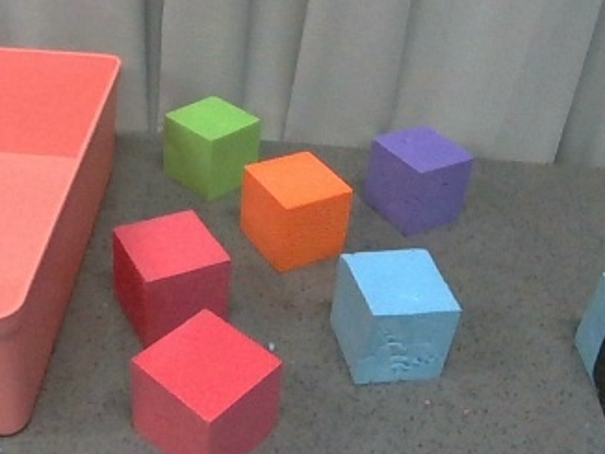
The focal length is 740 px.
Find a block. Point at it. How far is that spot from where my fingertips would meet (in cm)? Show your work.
Where the fingertips would meet: pixel (287, 345), depth ≈ 10.2 cm
Block: pixel (206, 380), depth ≈ 38.9 cm
Forward = object depth - fingertip depth = 38.9 - 10.2 = 28.7 cm
Right of the fingertips ≈ -1.3 cm
Down from the fingertips ≈ 7.1 cm
Total distance = √(forward² + right² + down²) = √(28.7² + (-1.3)² + 7.1²) = 29.6 cm
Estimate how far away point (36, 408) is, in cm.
44.1
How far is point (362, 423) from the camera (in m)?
0.443
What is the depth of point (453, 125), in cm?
71.1
